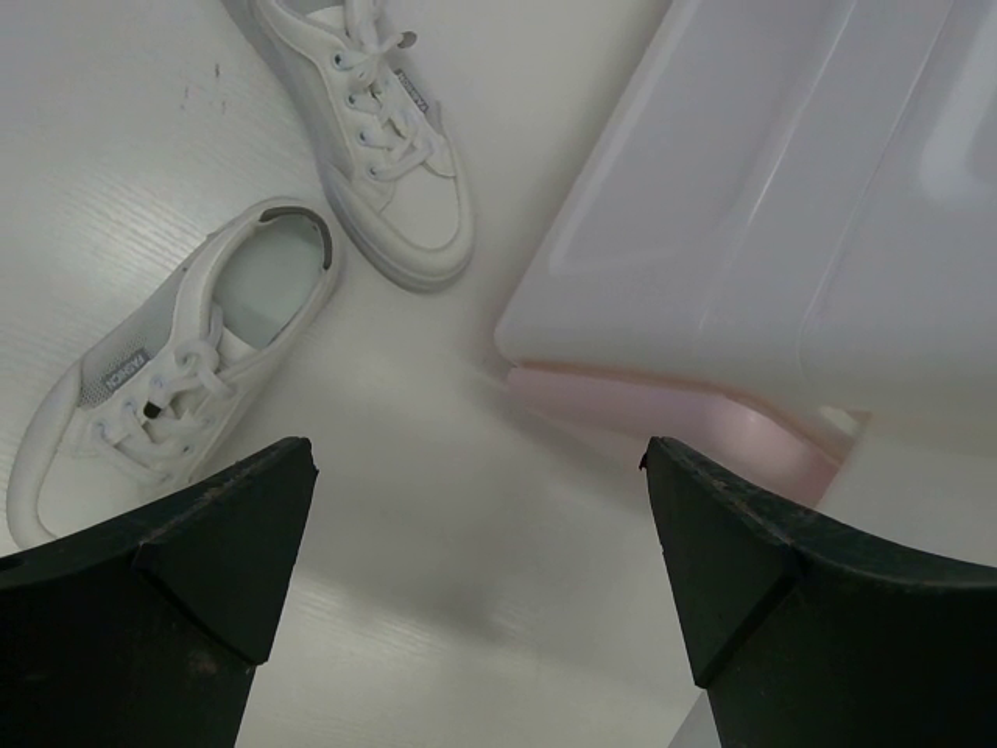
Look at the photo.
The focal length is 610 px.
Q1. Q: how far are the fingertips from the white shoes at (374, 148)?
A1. 9.7 inches.

